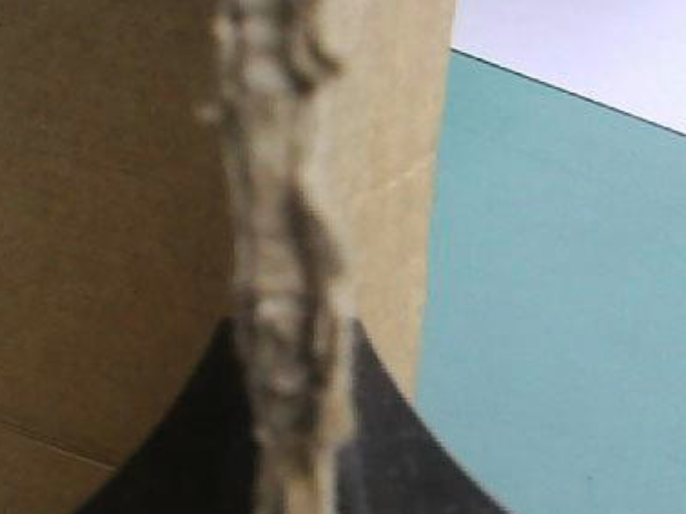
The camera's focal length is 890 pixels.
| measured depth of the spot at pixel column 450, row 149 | 21.3 inches. |
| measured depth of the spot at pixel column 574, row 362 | 19.2 inches. |
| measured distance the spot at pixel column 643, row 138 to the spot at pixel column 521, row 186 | 3.4 inches. |
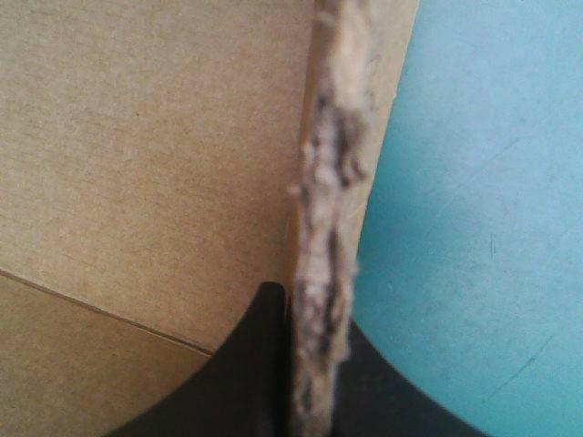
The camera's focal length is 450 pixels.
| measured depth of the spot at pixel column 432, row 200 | 8.0 inches. |
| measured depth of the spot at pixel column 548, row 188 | 7.6 inches. |
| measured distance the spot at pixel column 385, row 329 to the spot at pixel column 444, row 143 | 3.6 inches. |
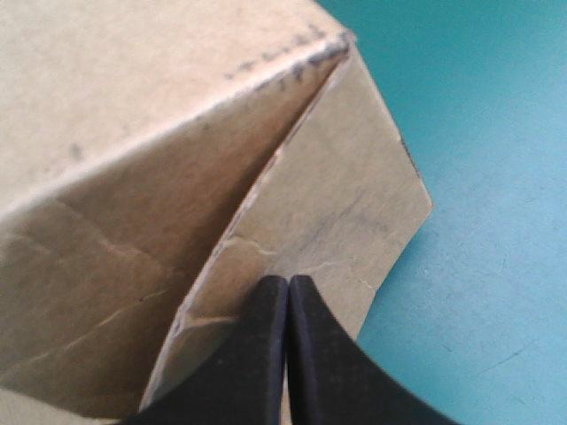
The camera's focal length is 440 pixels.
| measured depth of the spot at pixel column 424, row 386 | 10.7 inches. |
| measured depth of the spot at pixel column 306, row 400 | 2.6 inches. |
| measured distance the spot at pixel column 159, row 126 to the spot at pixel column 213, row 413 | 1.8 inches. |
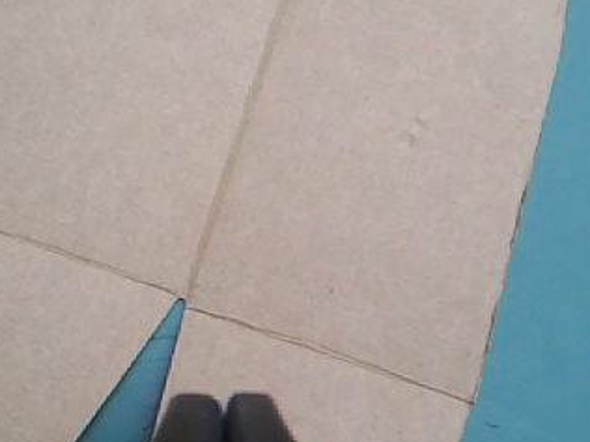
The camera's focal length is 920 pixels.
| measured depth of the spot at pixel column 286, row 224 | 7.3 inches. |
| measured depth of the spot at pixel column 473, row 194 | 7.9 inches. |
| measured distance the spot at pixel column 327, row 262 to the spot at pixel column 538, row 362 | 2.0 inches. |
